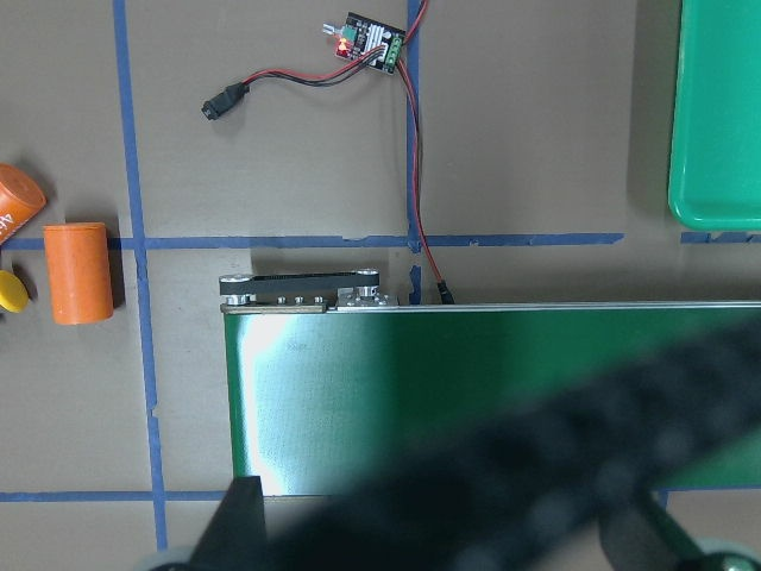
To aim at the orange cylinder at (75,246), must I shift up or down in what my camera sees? Up, as the camera sees it.
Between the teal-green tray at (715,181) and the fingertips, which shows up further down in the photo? The fingertips are further down in the photo.
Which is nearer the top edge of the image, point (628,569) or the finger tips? The finger tips are closer to the top edge than point (628,569).
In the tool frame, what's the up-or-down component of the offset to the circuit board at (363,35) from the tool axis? About 22.9cm up.
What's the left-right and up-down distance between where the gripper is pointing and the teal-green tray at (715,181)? Roughly 27.4cm to the right and 11.3cm up.
